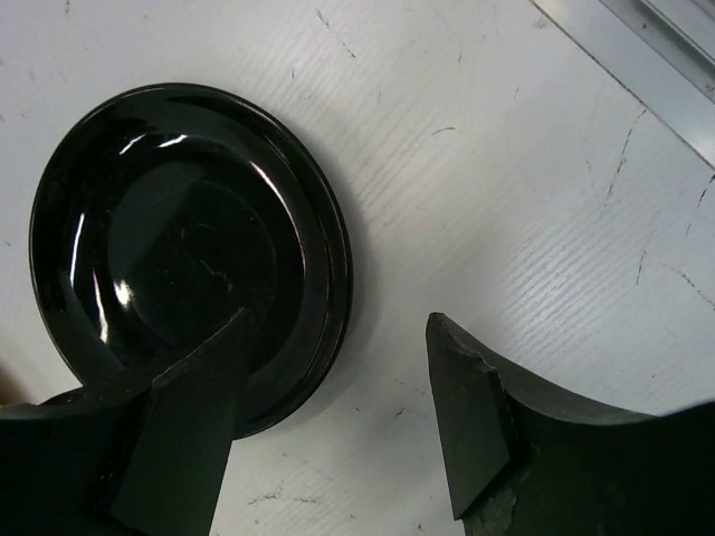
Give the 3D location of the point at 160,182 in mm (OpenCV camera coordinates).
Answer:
(-87, -41, 191)

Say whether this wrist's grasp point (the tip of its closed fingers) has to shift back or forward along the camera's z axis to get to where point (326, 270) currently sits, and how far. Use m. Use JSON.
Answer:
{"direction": "forward", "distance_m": 0.025}

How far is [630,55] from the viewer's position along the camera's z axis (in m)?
0.155

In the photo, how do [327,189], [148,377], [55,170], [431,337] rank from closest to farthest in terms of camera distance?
[148,377]
[431,337]
[327,189]
[55,170]

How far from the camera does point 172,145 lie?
0.612 feet

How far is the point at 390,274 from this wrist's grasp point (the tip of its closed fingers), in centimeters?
4.0

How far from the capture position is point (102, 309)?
205 millimetres

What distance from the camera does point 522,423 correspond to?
70 millimetres

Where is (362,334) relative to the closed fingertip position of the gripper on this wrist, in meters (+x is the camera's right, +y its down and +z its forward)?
(0.008, 0.009, 0.037)

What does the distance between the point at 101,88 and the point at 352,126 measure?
0.385 ft

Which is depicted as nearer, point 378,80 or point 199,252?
point 378,80

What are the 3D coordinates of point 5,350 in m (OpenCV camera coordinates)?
(-0.186, 0.040, 0.228)

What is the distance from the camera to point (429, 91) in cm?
16.6

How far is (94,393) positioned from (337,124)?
132 mm

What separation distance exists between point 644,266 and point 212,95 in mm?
175

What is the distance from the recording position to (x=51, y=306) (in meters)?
0.201

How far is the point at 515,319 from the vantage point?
0.172 metres

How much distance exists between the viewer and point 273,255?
0.608ft

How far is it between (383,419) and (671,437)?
156 millimetres

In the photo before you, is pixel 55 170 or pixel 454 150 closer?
pixel 454 150

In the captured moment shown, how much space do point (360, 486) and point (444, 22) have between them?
0.641 feet

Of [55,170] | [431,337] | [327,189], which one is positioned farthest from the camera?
[55,170]

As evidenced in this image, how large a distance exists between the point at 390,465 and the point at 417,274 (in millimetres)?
86

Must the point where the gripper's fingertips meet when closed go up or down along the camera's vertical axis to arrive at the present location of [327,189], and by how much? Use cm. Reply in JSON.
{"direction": "up", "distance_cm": 4.9}

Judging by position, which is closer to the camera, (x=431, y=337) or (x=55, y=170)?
(x=431, y=337)

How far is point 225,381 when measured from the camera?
12.0 cm

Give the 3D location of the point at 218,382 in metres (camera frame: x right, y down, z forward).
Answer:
(-0.036, 0.028, 0.114)
